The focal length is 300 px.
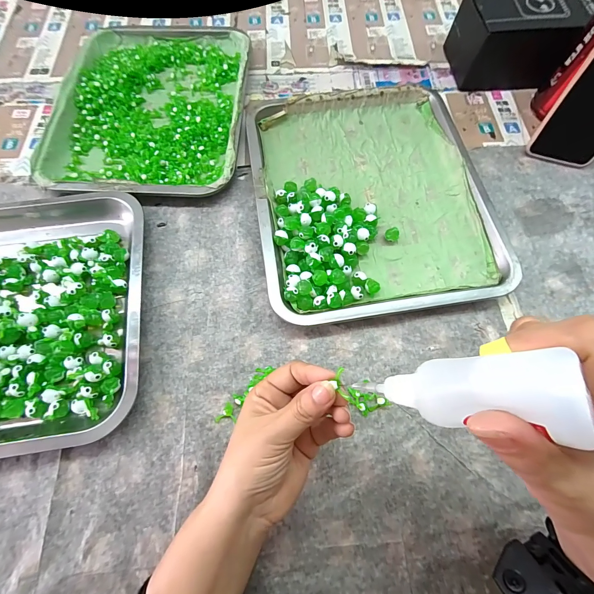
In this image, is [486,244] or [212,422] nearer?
[212,422]

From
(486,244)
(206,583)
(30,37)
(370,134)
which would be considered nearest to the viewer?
(206,583)

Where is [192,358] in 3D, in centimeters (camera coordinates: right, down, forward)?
(-10.4, 6.1, 29.4)

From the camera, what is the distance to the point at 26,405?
10.41 inches

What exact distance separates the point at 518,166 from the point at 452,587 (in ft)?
1.478

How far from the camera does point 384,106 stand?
0.406 m

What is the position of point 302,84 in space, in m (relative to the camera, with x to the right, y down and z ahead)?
(0.008, -0.312, 0.434)

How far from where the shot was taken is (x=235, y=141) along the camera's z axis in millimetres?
370

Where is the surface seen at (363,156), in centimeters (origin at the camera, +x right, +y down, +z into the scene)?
(8.7, -18.3, 38.5)

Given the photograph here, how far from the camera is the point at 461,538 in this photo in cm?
24.0

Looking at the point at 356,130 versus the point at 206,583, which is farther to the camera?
the point at 356,130

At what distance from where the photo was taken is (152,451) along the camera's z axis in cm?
26.5

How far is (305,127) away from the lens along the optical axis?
1.317ft

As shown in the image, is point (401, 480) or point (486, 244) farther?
point (486, 244)

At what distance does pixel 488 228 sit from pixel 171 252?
0.355 metres

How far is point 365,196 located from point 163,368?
0.975 ft

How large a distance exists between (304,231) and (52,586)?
1.186 ft

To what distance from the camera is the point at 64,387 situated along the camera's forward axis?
0.276 m

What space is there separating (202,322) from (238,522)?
17.8 cm

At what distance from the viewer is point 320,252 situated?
31.0 centimetres

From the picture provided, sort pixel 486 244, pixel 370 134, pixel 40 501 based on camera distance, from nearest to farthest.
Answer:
pixel 40 501, pixel 486 244, pixel 370 134

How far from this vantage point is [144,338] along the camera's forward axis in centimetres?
30.1

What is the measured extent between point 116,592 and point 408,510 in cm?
23.8
